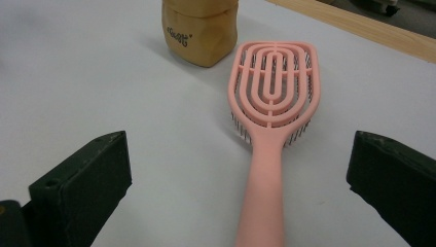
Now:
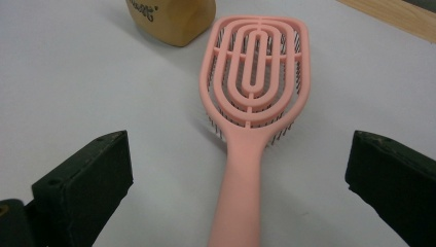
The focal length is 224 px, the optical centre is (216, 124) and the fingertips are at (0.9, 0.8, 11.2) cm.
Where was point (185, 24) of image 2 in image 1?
[213, 48]
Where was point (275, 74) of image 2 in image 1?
[290, 85]
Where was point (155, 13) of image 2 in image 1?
[189, 40]
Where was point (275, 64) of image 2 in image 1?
[290, 77]
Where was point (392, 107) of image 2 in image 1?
[395, 115]
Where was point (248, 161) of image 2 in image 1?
[270, 153]
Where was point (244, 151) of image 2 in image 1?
[267, 146]
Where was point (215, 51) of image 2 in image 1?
[240, 68]
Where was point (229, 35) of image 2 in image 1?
[251, 56]
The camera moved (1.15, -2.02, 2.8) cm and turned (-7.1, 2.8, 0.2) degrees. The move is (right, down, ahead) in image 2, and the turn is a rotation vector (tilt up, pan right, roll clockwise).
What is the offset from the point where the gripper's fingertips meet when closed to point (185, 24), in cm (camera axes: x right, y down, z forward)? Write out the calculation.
Same point in image 1: (213, 48)
Lens distortion: small
With the camera's turn undone = (213, 48) rotated by (7.1, -2.8, -0.2) degrees = (201, 15)
Shift in x = 201 − 185 = 16 px
Pixels from centre = 201 − 216 = -15 px
Depth = (focal length × move right − pixels from centre × move ahead) ÷ shift = (224 × 1.15 − (-15) × 2.8) ÷ 16 = (257.6 − (-42)) ÷ 16 = 299.6 ÷ 16 = 18.7 cm
Right of the camera = (x − centre x) × depth ÷ focal length = (185 − 216) × 18.7 ÷ 224 = -2.6 cm
Down from the camera = (y − centre y) × depth ÷ focal length = (24 − 124) × 18.7 ÷ 224 = -8.3 cm
Offset = (right, down, depth) − fingertips = (-2.6, -8.3, 18.7) − (0.9, 0.8, 11.2) = (-3.5, -9.1, 7.5) cm
If I closed now, would that point be between the fingertips? no
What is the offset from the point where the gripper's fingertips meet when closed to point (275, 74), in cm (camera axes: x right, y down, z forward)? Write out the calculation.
Same point in image 1: (290, 85)
Lens distortion: small
With the camera's turn undone = (290, 85) rotated by (7.1, -2.8, -0.2) degrees = (280, 56)
Shift in y = 56 − 74 = -18 px
Pixels from centre = 56 − 124 = -68 px
Depth = (focal length × move down − pixels from centre × move ahead) ÷ shift = (224 × (-2.02) − (-68) × 2.8) ÷ (-18) = (-452.48 − (-190.4)) ÷ (-18) = -262.08 ÷ (-18) = 14.6 cm
Right of the camera = (x − centre x) × depth ÷ focal length = (275 − 216) × 14.6 ÷ 224 = 3.8 cm
Down from the camera = (y − centre y) × depth ÷ focal length = (74 − 124) × 14.6 ÷ 224 = -3.3 cm
Offset = (right, down, depth) − fingertips = (3.8, -3.3, 14.6) − (0.9, 0.8, 11.2) = (2.9, -4.1, 3.4) cm
If I closed now, would that point be between the fingertips? no
